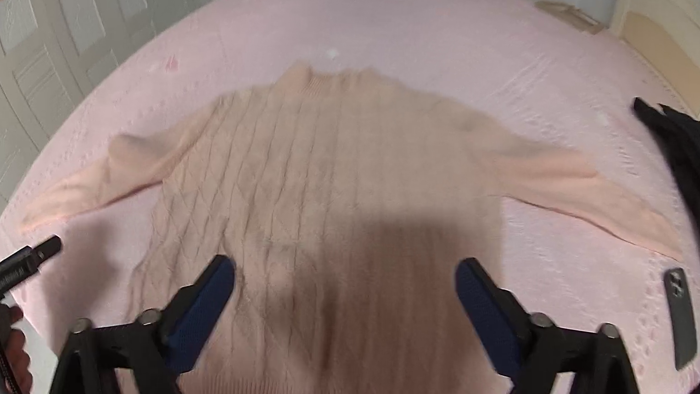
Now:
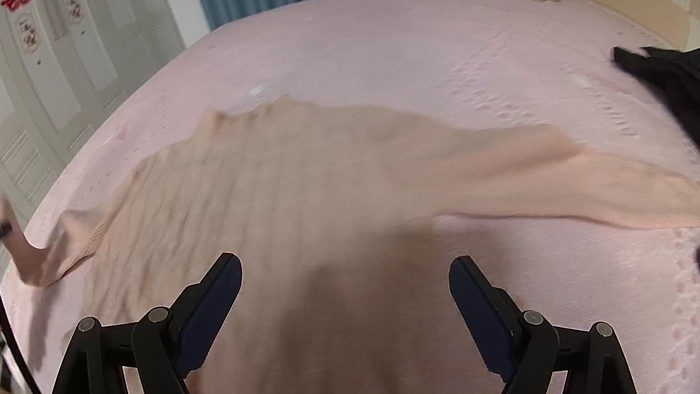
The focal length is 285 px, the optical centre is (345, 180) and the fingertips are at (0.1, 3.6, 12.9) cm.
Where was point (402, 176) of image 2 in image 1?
[478, 162]
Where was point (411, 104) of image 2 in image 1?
[477, 104]
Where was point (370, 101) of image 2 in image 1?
[445, 93]
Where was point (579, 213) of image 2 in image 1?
[589, 218]
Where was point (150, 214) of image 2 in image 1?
[240, 150]
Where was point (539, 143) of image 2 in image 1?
[568, 162]
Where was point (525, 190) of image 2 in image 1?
[556, 193]
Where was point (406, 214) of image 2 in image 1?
[486, 190]
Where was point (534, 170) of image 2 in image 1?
[563, 180]
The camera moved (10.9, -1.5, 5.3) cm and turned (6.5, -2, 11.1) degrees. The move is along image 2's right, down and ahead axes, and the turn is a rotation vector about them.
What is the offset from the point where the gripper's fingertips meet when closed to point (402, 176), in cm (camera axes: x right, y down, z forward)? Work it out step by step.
In image 1: (478, 162)
Lens distortion: too large to triangulate
Depth ≈ 25.1 cm
Right of the camera = (x - centre x) · depth / focal length = (402 - 345) · 25.1 / 285 = 5.0 cm
Down from the camera = (y - centre y) · depth / focal length = (176 - 180) · 25.1 / 285 = -0.4 cm
Offset = (right, down, depth) - fingertips = (5.0, -0.4, 25.1) - (0.1, 3.6, 12.9) = (4.9, -4.0, 12.2) cm
Between the fingers? no
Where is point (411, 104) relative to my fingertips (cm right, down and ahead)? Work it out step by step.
In image 1: (477, 104)
Lens distortion: too large to triangulate
Depth ≈ 33.4 cm
Right of the camera ≈ 8.1 cm
Down from the camera ≈ -9.4 cm
Offset = (right, down, depth) - fingertips = (8.1, -9.4, 33.4) - (0.1, 3.6, 12.9) = (8.0, -13.0, 20.5) cm
Between the fingers? no
